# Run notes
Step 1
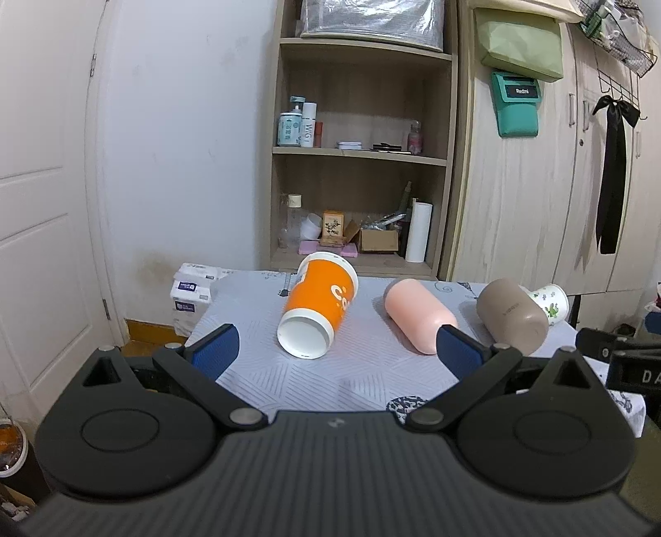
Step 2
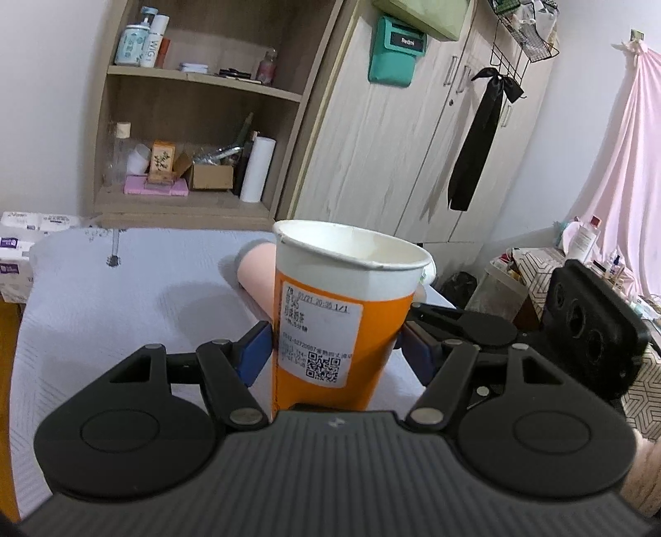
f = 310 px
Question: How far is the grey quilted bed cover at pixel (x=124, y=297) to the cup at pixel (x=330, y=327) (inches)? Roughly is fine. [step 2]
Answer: approximately 10 inches

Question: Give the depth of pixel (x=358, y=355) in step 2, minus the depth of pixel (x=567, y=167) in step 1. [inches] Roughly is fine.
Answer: -22 inches

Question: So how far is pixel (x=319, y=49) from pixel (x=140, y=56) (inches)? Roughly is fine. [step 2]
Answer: approximately 16 inches

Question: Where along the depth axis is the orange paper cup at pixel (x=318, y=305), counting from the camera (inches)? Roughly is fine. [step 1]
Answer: approximately 13 inches

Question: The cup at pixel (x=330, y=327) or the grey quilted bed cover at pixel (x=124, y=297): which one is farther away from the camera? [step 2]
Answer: the grey quilted bed cover

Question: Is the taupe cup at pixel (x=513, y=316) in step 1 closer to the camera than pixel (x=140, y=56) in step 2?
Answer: yes

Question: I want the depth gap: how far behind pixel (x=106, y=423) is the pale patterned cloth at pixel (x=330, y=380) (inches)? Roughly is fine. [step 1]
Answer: approximately 10 inches

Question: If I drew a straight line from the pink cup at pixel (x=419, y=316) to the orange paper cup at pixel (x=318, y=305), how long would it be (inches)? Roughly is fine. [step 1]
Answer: approximately 5 inches

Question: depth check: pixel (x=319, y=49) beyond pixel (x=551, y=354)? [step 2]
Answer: yes

